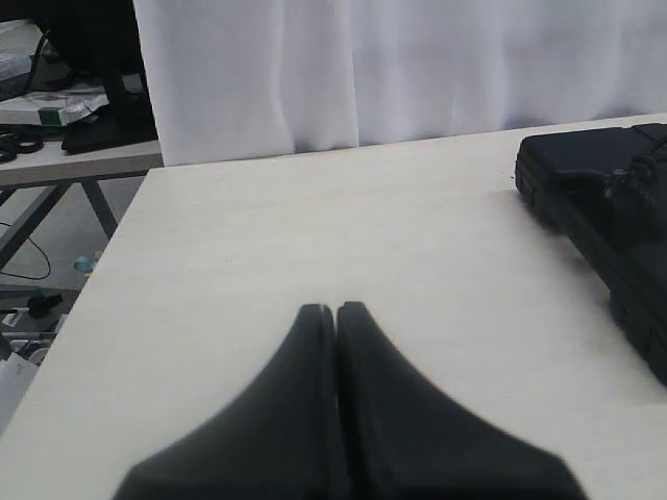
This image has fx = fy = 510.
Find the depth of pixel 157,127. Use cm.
66.2 cm.
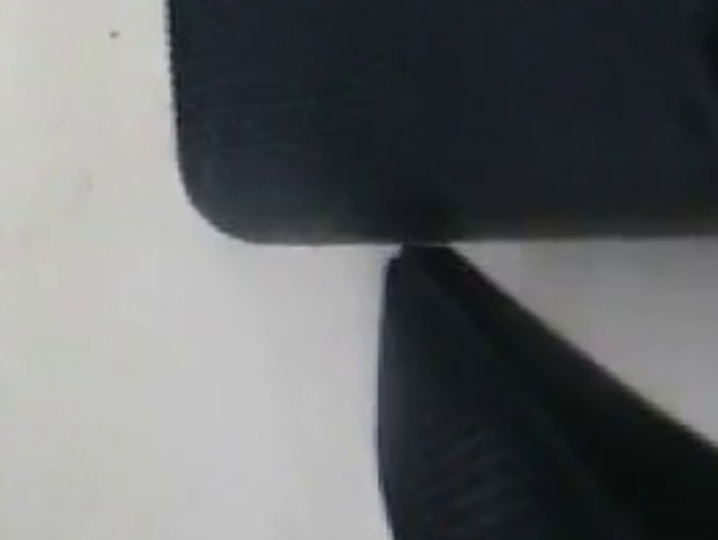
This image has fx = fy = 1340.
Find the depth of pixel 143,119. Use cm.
27.4 cm.
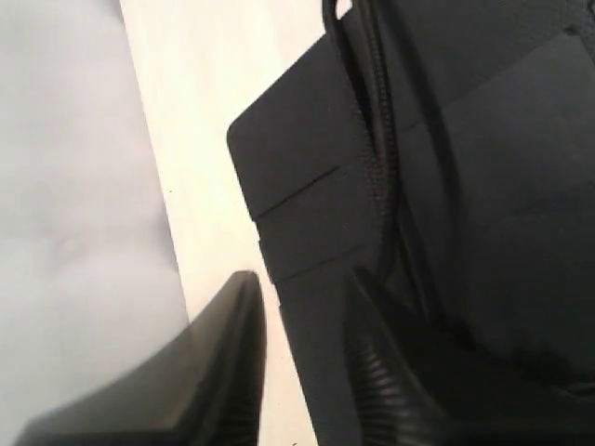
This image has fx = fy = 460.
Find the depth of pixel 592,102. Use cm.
13.8 cm.
